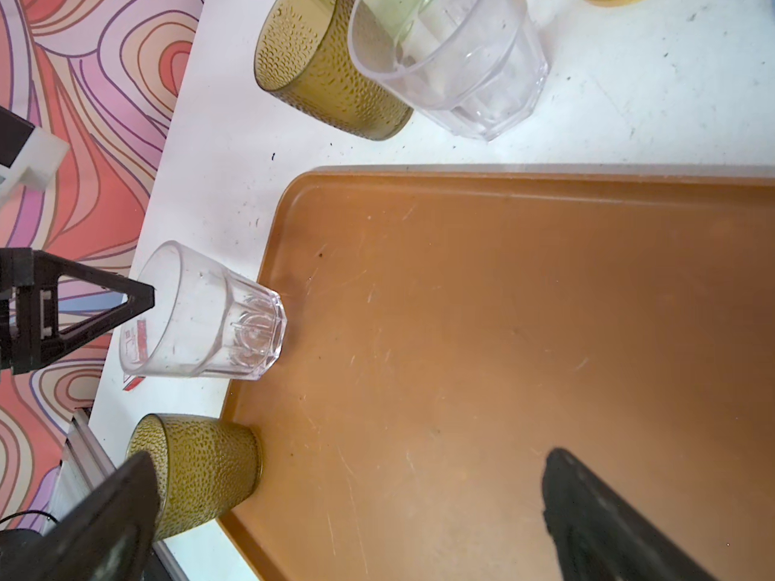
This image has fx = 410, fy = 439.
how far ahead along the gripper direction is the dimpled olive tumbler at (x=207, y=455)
Approximately 4.8 inches.
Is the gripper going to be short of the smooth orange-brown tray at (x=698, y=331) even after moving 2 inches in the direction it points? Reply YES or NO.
YES.
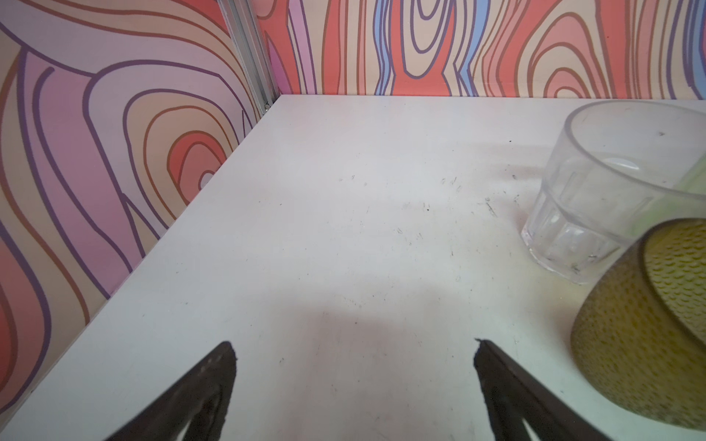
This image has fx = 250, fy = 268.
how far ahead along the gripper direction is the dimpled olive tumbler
Approximately 0.3 inches.
